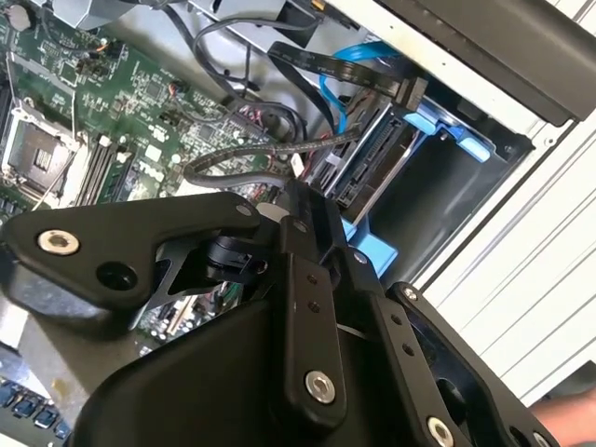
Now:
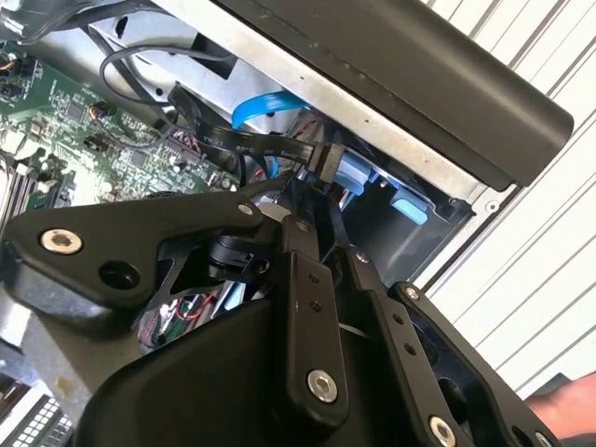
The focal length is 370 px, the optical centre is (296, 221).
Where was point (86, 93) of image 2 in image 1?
[163, 73]
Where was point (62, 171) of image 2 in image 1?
[137, 144]
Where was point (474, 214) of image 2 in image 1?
[533, 148]
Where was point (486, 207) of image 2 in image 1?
[545, 141]
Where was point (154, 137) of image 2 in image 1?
[221, 113]
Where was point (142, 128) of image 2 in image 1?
[211, 104]
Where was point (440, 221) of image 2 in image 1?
[499, 161]
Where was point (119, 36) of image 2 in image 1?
[214, 11]
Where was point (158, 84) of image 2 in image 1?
[226, 65]
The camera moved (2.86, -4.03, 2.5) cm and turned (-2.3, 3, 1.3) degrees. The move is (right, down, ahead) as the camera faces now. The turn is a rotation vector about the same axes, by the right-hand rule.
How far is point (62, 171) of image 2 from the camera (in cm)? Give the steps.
In image 1: (137, 144)
Lens distortion: small
Corrected for the turn = (137, 144) rotated by (2.3, -3, -1.3) degrees = (110, 130)
Parallax in x = 110 - 62 = 48 px
Pixels from centre = 110 - 296 = -186 px
Depth = (focal length * move right - pixels from centre * move ahead) / parallax = (370 * 2.86 - (-186) * 2.5) / 48 = (1058.2 - (-465)) / 48 = 1523.2 / 48 = 31.7 cm
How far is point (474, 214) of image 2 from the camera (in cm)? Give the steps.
In image 1: (533, 148)
Lens distortion: small
Corrected for the turn = (533, 148) rotated by (2.3, -3, -1.3) degrees = (507, 130)
Parallax in y = 130 - 214 = -84 px
Pixels from centre = 130 - 221 = -91 px
Depth = (focal length * move down - pixels from centre * move ahead) / parallax = (370 * (-4.03) - (-91) * 2.5) / (-84) = (-1491.1 - (-227.5)) / (-84) = -1263.6 / (-84) = 15.0 cm
